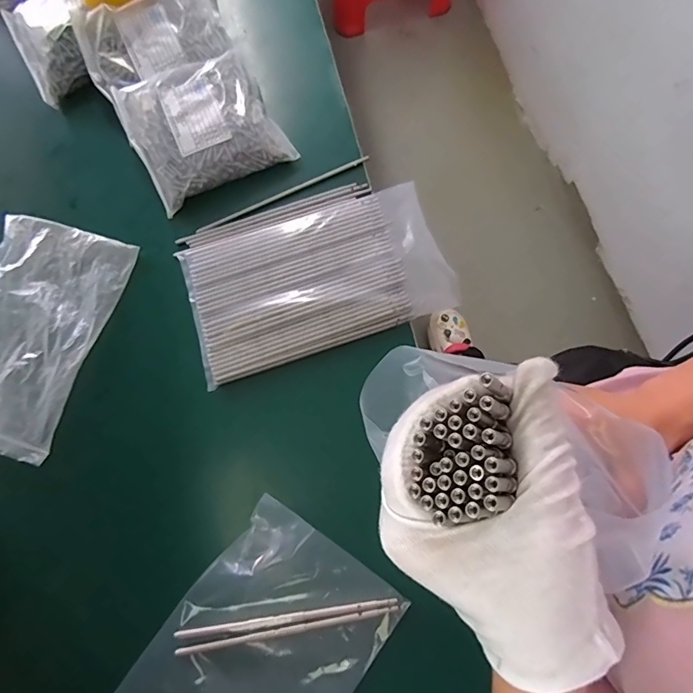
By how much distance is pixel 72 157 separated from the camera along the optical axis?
64.9cm

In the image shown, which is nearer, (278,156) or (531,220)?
(278,156)

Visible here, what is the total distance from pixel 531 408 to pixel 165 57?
67.0 centimetres

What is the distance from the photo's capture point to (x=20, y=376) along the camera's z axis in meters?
0.556

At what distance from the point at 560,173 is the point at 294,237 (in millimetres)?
1045

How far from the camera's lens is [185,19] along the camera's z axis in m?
0.614

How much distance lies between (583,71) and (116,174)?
109.2cm

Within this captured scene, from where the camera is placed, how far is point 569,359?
1.503 feet

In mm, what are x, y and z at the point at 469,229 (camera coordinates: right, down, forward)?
(393, -375, 1436)

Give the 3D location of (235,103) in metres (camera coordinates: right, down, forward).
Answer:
(-0.147, -0.321, 0.593)

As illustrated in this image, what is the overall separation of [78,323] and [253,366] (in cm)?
23.5

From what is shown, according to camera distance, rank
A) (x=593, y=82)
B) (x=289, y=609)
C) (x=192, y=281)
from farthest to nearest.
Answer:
(x=593, y=82) → (x=192, y=281) → (x=289, y=609)

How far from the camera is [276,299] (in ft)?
1.824

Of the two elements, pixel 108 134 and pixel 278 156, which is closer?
pixel 278 156

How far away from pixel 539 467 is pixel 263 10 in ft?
2.519

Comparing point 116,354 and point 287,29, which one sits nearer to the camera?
point 116,354

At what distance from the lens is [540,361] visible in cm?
16.6

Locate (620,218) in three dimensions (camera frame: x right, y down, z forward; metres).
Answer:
(0.652, -0.306, 1.072)

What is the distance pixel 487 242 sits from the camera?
56.05 inches

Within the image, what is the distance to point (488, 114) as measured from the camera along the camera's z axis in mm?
1556

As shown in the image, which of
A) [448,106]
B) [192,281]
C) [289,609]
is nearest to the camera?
[289,609]

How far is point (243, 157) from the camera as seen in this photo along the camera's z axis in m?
0.590

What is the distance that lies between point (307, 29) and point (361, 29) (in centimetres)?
100.4
